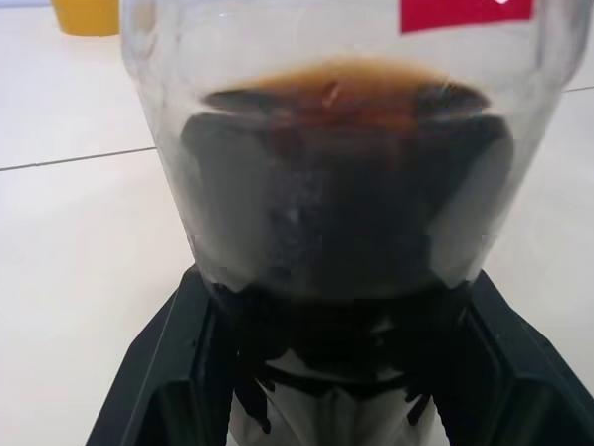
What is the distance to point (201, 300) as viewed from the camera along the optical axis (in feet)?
0.23

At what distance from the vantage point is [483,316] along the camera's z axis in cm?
6.7

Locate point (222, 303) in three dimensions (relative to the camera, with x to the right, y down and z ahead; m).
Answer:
(-0.013, 0.014, 0.067)

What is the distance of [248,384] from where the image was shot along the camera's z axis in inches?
2.83

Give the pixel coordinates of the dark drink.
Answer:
(349, 208)

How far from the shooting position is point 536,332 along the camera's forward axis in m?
0.07

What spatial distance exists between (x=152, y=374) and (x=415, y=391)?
0.04 metres

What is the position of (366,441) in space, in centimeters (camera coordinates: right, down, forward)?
(1.2, 3.9, 6.9)

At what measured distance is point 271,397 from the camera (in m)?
0.07

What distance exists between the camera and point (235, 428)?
0.08 meters

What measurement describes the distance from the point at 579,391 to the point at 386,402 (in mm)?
30

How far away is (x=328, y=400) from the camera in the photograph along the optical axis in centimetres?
6.6

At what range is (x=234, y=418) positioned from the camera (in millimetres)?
80
